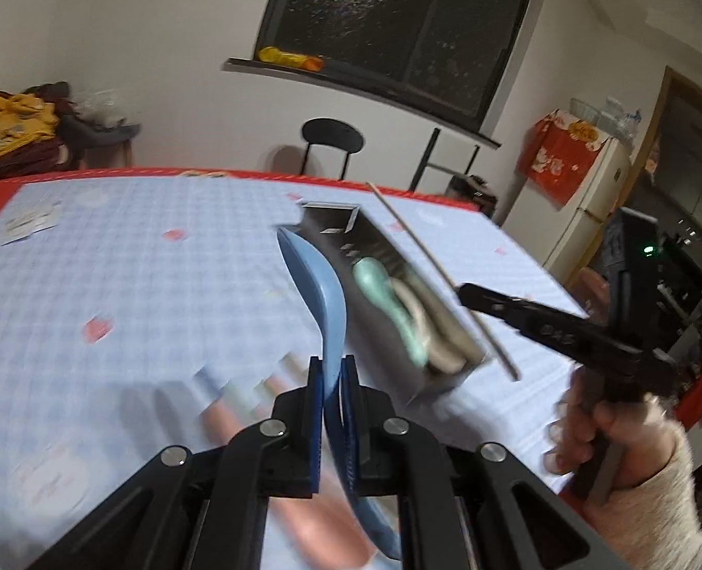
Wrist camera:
Of the two, the blue spoon at 319,289 and the spot at pixel 220,63, the one nearest the camera is the blue spoon at 319,289.
Looking through the camera, the spot at pixel 123,337 is about 8 in away.
The depth of the spot at pixel 249,273 is 13 in.
In this image, the depth of the spot at pixel 547,181 is roughly 64 in.
The real-world distance between the spot at pixel 294,107 and the spot at pixel 220,63 is approximately 14 in.
The camera sees the spot at pixel 174,157 at a depth of 41 in.
